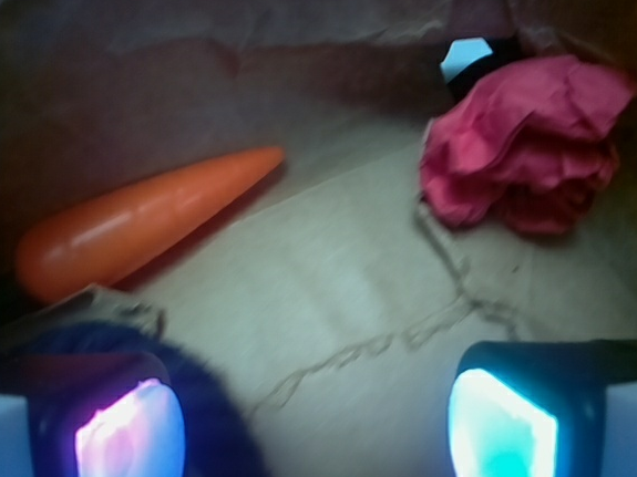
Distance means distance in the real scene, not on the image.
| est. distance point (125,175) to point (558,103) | 133 millimetres. |
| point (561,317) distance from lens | 118 millimetres. |
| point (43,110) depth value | 99 millimetres. |
